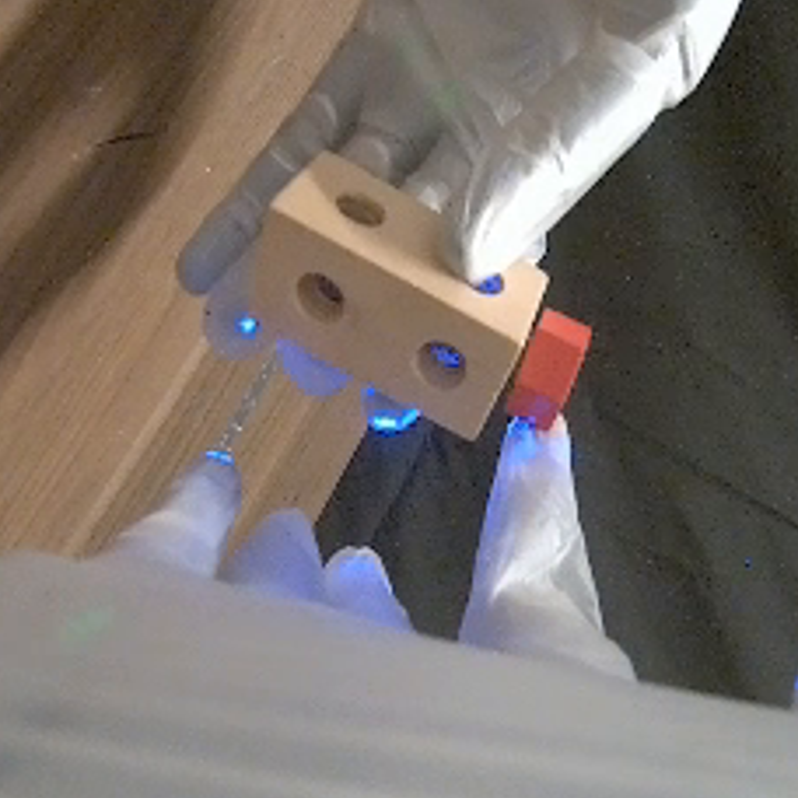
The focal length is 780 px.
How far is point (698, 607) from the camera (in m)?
0.705
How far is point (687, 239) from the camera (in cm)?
80.5
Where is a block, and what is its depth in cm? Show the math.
Location: (330, 236)
Endpoints: (264, 225), (516, 356)
Apparent size = sqrt((516 - 264)**2 + (356 - 225)**2) = 284 px
Physical size ~ 6.8 cm
Depth = focal length * physical size / apparent size = 780 * 6.8 / 284 = 18.7 cm
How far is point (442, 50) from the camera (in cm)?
23.2
